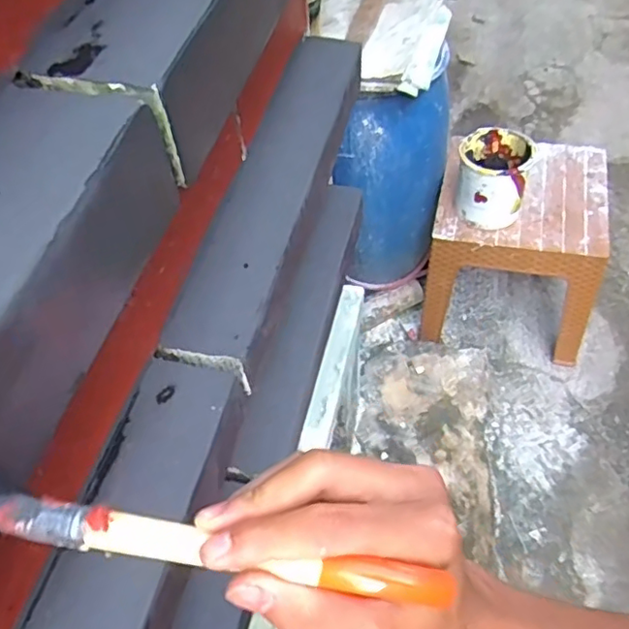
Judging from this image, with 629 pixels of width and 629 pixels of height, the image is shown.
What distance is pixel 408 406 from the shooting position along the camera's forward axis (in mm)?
1782

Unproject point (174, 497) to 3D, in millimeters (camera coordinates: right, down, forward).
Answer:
(-117, 154, 504)

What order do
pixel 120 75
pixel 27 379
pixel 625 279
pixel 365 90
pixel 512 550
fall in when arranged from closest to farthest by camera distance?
pixel 27 379 → pixel 120 75 → pixel 365 90 → pixel 512 550 → pixel 625 279

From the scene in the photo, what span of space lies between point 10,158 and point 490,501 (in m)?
1.560

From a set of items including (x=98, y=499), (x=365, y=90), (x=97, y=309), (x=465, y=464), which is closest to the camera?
(x=97, y=309)

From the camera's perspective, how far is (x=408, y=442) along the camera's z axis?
1.723 meters

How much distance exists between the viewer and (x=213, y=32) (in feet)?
1.410

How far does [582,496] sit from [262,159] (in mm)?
1369

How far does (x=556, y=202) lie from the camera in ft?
5.384

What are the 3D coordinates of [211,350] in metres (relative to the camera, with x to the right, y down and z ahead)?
(-0.100, 0.036, 0.598)

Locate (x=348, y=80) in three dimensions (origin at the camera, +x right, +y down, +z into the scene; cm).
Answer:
(5.2, -34.4, 91.0)

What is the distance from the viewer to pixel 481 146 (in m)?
1.575

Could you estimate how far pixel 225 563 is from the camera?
0.682ft

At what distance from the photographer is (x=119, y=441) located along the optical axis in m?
0.543

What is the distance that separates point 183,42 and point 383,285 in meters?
1.572

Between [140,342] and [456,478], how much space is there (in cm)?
128.2

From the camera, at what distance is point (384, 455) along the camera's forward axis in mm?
1684

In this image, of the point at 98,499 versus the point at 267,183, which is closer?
the point at 98,499

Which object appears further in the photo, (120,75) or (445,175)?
(445,175)

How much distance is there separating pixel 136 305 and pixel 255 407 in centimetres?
34.4

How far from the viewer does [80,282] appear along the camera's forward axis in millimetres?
322

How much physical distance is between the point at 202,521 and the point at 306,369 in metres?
0.708

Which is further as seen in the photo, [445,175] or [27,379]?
[445,175]
